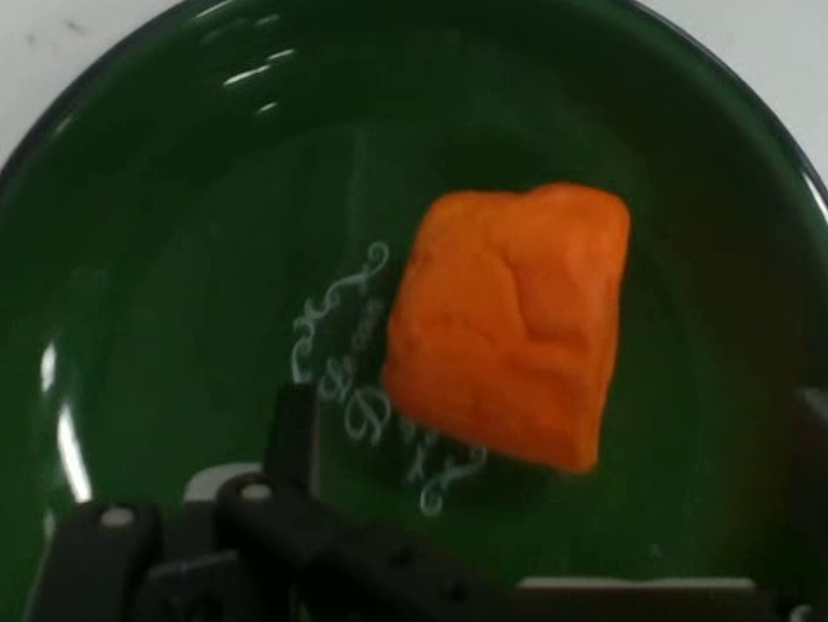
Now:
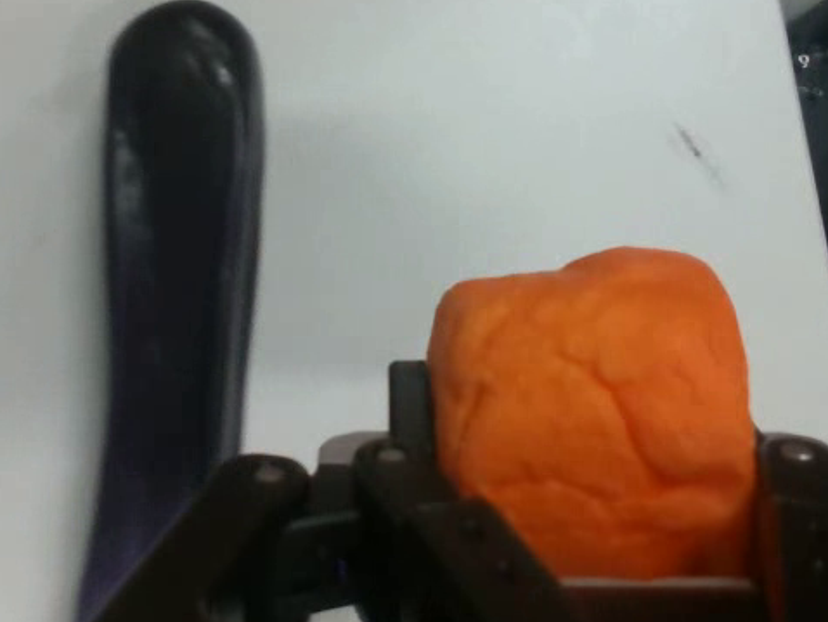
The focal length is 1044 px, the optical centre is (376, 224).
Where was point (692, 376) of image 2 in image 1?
moved
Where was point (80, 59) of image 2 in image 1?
out of view
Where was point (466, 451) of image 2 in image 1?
moved
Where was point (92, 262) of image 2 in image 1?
out of view
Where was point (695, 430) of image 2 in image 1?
moved
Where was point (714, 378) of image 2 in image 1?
moved
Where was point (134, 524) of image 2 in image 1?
out of view
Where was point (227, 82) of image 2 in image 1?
out of view
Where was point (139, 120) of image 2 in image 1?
out of view
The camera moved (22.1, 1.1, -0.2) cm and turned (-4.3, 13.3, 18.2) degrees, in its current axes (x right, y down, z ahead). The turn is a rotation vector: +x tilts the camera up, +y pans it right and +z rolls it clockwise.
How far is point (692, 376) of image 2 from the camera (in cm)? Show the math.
Same point in image 1: it moved, so can't triangulate
Estimated depth ≈ 13.8 cm
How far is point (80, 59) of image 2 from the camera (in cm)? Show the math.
Same point in image 1: out of view, so can't triangulate
Estimated depth ≈ 30.0 cm
